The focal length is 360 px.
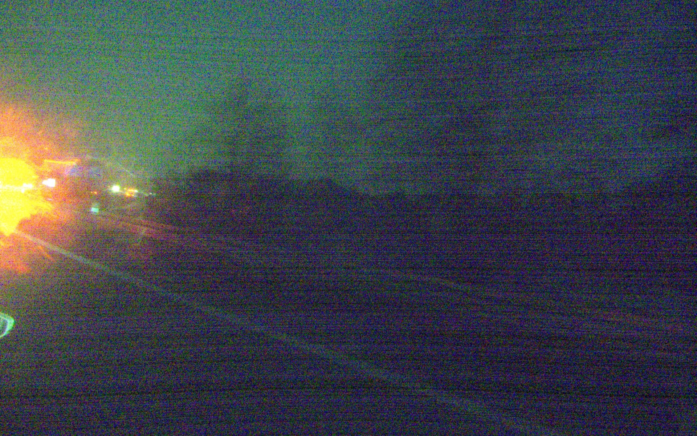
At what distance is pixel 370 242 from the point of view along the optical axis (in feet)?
41.2

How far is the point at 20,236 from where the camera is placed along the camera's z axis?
11.7 metres

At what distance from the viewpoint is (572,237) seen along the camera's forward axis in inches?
452

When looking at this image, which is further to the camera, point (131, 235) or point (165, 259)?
point (131, 235)

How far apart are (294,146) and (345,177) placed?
2.70 meters

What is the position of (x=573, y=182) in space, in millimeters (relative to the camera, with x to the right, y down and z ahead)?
(6712, -1318, 10755)

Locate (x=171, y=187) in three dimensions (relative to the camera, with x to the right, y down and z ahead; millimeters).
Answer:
(-11924, -2589, 23957)

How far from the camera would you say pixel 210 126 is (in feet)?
54.3

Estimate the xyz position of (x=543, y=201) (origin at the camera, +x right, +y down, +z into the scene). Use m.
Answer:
(5.38, -0.70, 9.99)

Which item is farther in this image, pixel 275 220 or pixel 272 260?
pixel 275 220

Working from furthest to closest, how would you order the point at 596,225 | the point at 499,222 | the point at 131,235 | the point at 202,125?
the point at 202,125 > the point at 131,235 > the point at 499,222 > the point at 596,225

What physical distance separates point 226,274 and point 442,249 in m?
6.37

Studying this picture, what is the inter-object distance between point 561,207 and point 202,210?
586 inches

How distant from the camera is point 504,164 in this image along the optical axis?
11771 millimetres

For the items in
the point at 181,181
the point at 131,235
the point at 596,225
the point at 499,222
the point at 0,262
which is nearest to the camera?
the point at 0,262

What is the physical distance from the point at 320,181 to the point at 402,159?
4845 millimetres

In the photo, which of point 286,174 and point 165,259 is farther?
point 286,174

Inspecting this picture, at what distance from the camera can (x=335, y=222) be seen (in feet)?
51.7

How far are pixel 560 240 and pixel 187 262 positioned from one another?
37.0 feet

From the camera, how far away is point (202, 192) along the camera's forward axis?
54.2 feet

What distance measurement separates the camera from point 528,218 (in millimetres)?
11903

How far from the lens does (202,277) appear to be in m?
9.88

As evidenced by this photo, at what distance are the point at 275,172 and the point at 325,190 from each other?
7.54 feet
